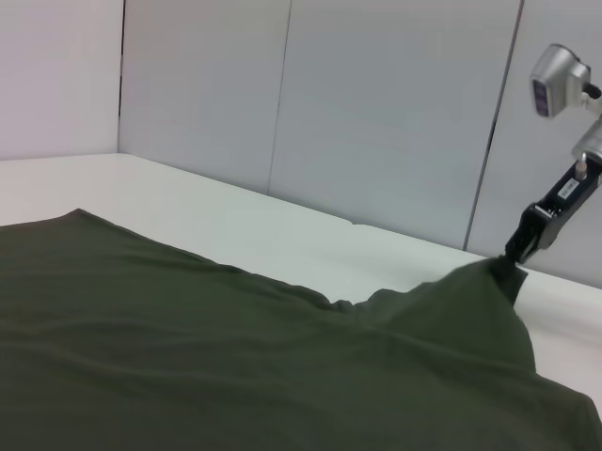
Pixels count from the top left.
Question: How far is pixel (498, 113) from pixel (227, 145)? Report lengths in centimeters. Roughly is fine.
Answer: 49 cm.

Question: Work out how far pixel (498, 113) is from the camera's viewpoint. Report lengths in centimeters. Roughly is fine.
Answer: 82 cm.

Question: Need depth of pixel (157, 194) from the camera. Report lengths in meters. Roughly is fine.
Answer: 0.95 m.

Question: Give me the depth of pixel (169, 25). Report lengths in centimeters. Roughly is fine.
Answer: 110 cm.

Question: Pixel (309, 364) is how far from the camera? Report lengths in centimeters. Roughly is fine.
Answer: 49 cm.

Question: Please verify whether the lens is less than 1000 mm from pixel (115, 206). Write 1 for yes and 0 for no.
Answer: 1

